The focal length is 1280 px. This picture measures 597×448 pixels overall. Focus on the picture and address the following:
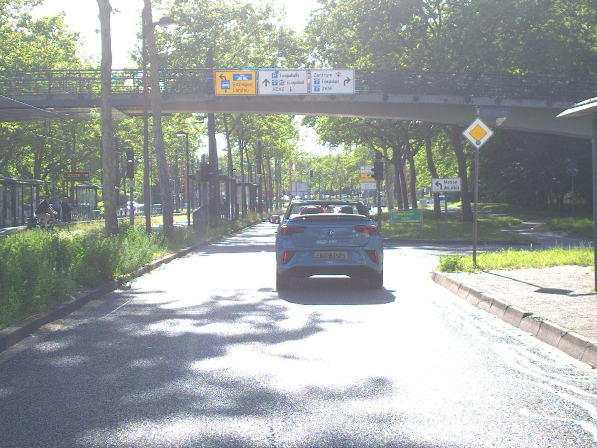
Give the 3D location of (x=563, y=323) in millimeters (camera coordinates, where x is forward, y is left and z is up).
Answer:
(13786, -2849, -1058)

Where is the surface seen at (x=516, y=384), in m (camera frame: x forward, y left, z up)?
(10.39, -1.76, -1.29)

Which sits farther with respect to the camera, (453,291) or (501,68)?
(501,68)

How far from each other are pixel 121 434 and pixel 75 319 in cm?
800

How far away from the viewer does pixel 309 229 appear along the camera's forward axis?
2007 cm

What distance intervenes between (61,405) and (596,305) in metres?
7.99

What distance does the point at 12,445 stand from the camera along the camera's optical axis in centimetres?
785

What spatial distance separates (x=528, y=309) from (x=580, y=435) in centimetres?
719

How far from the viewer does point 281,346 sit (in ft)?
42.5

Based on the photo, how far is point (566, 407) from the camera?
934cm

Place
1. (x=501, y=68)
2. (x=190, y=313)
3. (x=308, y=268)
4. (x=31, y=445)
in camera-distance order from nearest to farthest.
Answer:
(x=31, y=445), (x=190, y=313), (x=308, y=268), (x=501, y=68)

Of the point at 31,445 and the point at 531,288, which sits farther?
the point at 531,288

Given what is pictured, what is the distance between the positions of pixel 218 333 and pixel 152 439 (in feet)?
20.4

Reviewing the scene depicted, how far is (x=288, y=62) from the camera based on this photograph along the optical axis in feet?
203

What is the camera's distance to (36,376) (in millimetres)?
10893

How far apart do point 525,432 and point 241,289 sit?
1298 cm

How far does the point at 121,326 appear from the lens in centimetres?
1501

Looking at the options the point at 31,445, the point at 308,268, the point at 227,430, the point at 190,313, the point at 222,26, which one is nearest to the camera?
the point at 31,445

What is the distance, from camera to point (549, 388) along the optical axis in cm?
1034

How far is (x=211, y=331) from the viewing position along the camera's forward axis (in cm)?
1466

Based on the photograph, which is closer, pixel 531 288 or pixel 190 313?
pixel 190 313

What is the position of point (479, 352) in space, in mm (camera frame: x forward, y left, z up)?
(12609, -1778, -1251)

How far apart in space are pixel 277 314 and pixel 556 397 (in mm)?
7224
